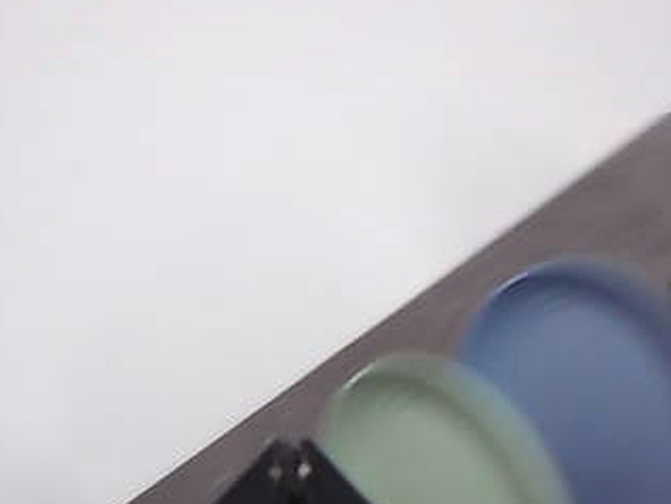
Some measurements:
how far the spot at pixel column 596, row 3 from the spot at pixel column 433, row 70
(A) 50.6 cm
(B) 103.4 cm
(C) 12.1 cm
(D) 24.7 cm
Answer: (D)
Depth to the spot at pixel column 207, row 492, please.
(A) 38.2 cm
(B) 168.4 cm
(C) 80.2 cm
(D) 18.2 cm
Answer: (C)
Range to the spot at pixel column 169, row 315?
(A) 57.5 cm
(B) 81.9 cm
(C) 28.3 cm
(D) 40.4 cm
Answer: (B)
